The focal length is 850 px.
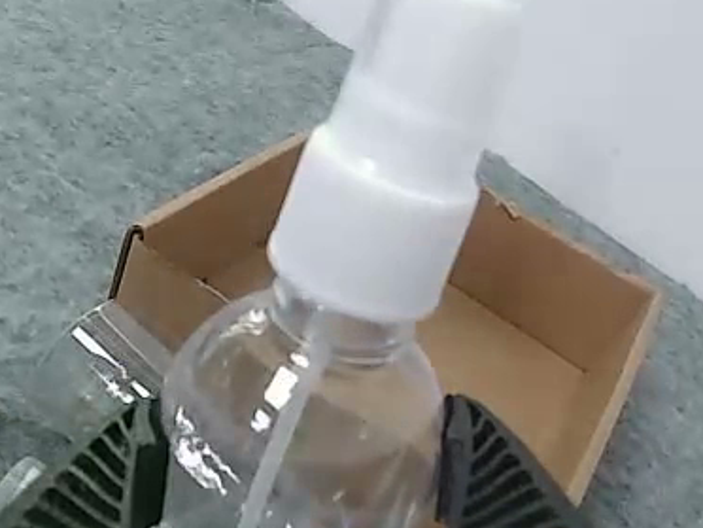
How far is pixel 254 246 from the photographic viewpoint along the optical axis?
354 millimetres

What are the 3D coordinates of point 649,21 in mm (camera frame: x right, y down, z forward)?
(147, -120, 424)

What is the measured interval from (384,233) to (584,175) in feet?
1.244

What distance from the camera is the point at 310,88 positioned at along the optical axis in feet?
1.579

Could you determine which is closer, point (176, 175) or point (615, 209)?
point (176, 175)

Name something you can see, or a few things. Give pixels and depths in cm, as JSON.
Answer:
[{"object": "bottle", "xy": [273, 455], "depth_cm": 11.7}]

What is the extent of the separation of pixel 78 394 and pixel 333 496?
0.557 ft

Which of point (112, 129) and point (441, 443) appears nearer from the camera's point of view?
point (441, 443)

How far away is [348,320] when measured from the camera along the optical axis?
4.39 inches

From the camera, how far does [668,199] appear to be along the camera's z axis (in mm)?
439

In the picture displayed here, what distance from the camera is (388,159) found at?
0.100 m

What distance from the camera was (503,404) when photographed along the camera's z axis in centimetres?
33.1

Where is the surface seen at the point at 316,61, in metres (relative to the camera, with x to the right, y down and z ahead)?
(-0.021, -0.121, 0.508)

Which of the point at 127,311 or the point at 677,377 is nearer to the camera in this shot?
the point at 127,311

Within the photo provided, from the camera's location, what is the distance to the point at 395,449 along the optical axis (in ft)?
0.393

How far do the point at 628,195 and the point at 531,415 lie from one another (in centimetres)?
16.7

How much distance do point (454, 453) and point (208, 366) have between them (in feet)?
0.120

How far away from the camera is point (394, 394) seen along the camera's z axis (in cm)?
11.8
